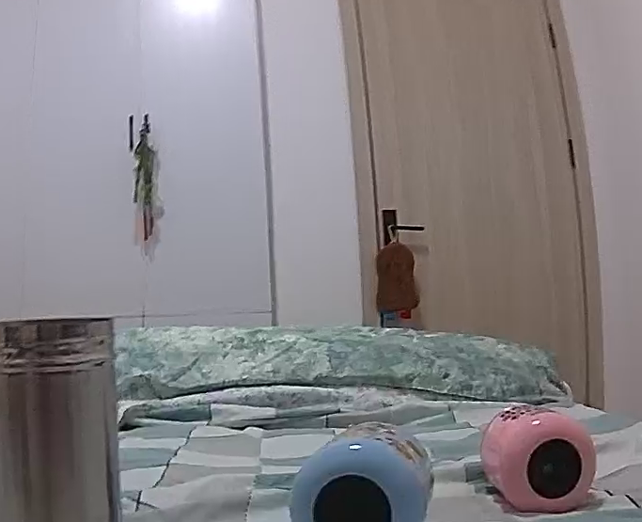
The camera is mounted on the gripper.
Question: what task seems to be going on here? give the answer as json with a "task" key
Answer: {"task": "unclear, possibly handling or arranging the cylindrical objects on the bed"}

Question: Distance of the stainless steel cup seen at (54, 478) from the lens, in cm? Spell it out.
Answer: Twenty-seven centimetres.

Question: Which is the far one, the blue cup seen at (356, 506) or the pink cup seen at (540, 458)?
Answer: The pink cup.

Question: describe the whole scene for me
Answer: this looks like a bedroom, with a patterned bed that has a shiny metal cylinder, a blue rounded object and a pink rounded object on it. a folded green and white patterned fabric or pillow lies behind them. in the background there are white cabinet doors and a closed light wood door with a brown thing hanging from its handle.

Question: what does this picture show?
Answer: a bed with a metal cylinder and two colourful rounded objects on it, in front of a white wardrobe and a wooden door.

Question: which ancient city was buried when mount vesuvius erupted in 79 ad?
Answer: pompeii

